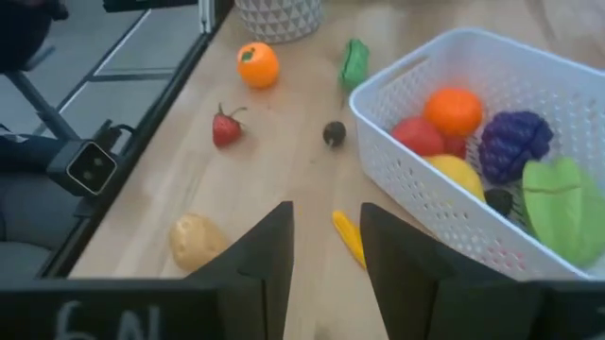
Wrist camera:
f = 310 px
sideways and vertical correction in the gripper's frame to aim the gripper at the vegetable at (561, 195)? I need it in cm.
17.4 right / 3.8 down
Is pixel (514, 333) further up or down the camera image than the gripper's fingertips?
down
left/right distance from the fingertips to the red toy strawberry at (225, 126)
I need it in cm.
9.5 left
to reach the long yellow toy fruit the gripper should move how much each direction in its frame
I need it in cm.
3.1 right / 8.8 down / 12.9 forward
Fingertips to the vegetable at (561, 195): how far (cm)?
20.4
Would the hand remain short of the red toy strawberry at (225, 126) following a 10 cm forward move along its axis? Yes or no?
yes
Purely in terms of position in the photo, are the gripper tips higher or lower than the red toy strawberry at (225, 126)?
lower
